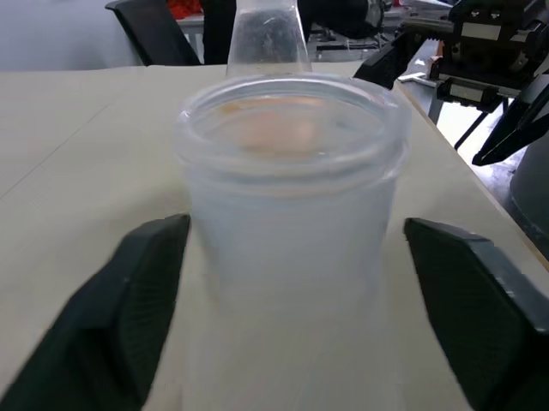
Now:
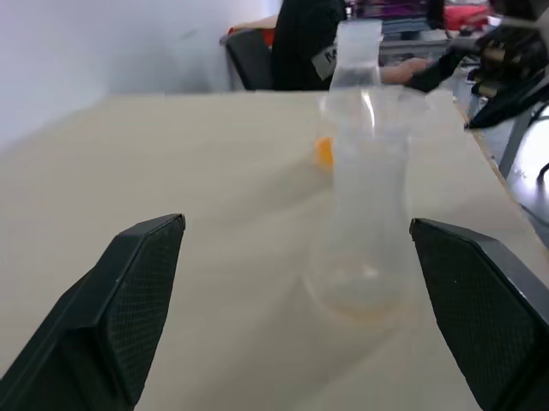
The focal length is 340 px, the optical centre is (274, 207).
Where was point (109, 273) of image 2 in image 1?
on the gripper
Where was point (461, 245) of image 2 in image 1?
on the gripper
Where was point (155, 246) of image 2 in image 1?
on the gripper
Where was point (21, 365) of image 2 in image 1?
on the gripper
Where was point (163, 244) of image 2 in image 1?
on the gripper
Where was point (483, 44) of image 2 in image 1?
moved
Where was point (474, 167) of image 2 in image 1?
[419, 150]
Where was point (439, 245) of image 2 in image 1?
on the gripper
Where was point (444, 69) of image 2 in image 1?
moved
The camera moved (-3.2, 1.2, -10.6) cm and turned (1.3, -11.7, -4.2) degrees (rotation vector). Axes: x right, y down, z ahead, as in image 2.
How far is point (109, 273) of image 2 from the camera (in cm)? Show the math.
Match in image 1: it moves with the camera, so can't triangulate
Estimated depth ≈ 6.4 cm
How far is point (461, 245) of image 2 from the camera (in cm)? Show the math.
Match in image 1: it moves with the camera, so can't triangulate
Estimated depth ≈ 7.7 cm
